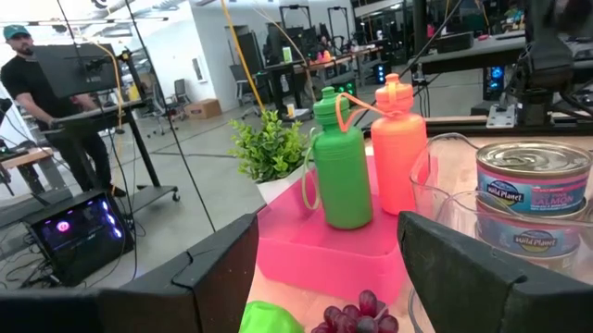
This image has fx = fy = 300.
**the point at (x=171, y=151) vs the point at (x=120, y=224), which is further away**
Of the point at (x=171, y=151) and the point at (x=120, y=224), the one farther from the camera is the point at (x=171, y=151).

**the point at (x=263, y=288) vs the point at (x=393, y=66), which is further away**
Of the point at (x=263, y=288) and the point at (x=393, y=66), the one farther from the camera is the point at (x=393, y=66).

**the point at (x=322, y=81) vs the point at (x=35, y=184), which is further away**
Of the point at (x=322, y=81) and the point at (x=35, y=184), the one farther from the camera is the point at (x=322, y=81).

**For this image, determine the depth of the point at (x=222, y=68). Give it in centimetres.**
The camera is separated from the point at (x=222, y=68) by 606 cm.

